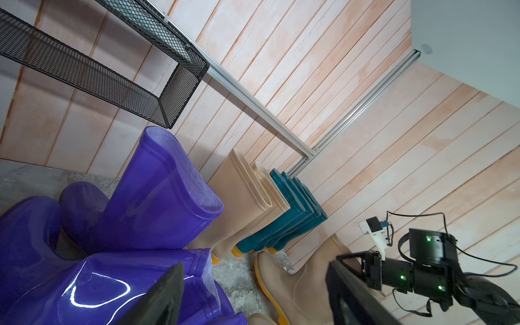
Measured left/right from the fingertips, the beige boot at x=224, y=247 sits 7.9 centimetres to the left.
Measured along the approach axis, the fingertips are short of the beige boot at x=224, y=247 by 27.0 centimetres.
